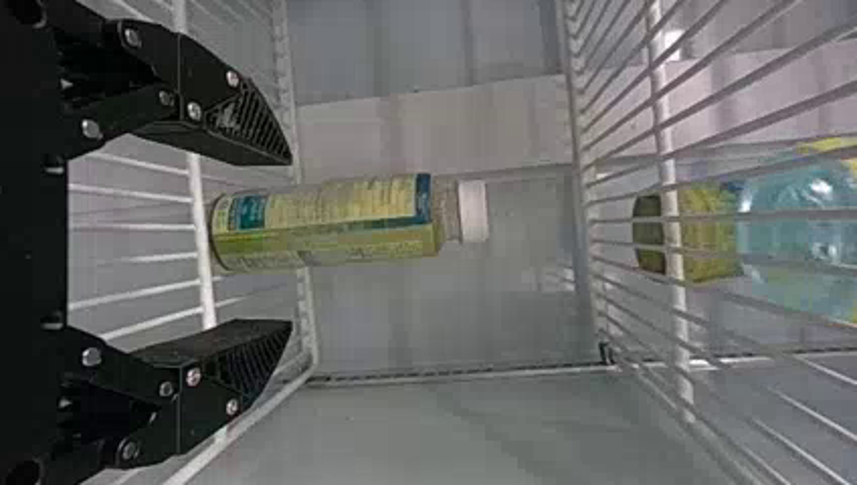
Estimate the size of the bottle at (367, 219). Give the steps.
Actual span ≈ 17.5 cm
Edges: (210, 234), (486, 208)
Span in pixels = sqrt((486 - 210)^2 + (234 - 208)^2) = 277 px
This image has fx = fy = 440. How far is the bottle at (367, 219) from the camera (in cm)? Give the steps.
Depth = focal length * actual span / span in pixels = 440 * 17.5 / 277 = 27.8 cm
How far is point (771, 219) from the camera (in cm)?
16.0
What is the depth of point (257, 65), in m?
0.44
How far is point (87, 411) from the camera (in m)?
0.10
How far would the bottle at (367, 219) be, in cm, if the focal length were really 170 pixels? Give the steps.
Depth = focal length * actual span / span in pixels = 170 * 17.5 / 277 = 10.7 cm
